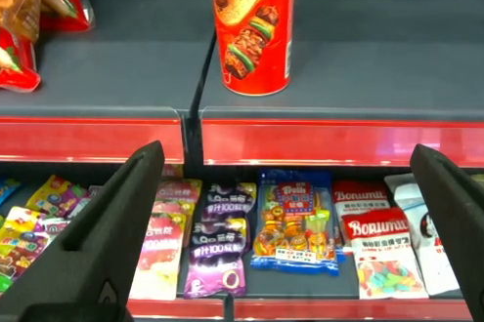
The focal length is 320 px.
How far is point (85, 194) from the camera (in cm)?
71.5
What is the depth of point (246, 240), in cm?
63.2
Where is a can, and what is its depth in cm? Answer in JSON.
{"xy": [251, 8], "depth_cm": 23.8}
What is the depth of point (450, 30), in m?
0.399
